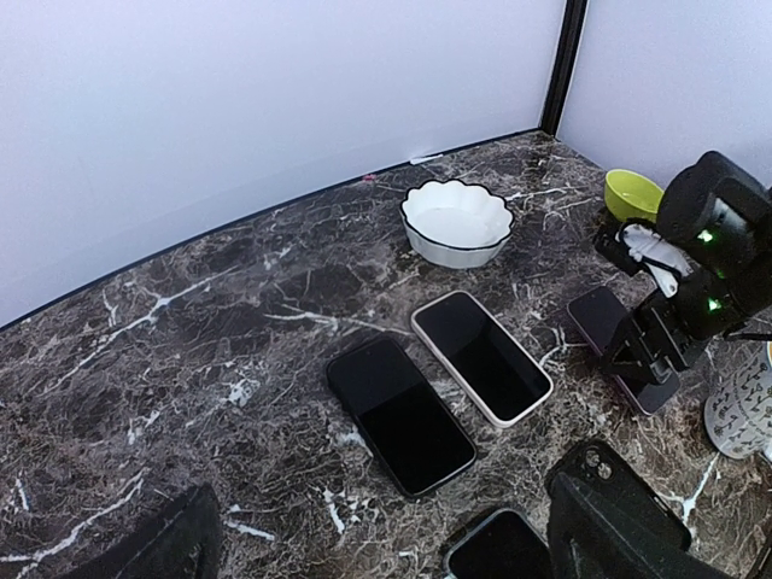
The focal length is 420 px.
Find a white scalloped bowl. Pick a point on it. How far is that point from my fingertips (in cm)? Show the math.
Where the fingertips would meet: pixel (386, 510), depth ≈ 9.2 cm
White scalloped bowl: pixel (456, 223), depth ≈ 52.0 cm
Forward = object depth - fingertip depth = 52.0 - 9.2 = 42.8 cm
Right of the fingertips ≈ 10.0 cm
Down from the fingertips ≈ -14.0 cm
Distance = √(forward² + right² + down²) = √(42.8² + 10.0² + (-14.0)²) = 46.1 cm
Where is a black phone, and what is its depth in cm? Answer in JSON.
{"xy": [502, 548], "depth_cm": 26.6}
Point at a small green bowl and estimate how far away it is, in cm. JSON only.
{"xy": [625, 186], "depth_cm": 57.7}
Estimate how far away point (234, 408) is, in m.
0.358
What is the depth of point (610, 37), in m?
0.596
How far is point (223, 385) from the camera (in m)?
0.375
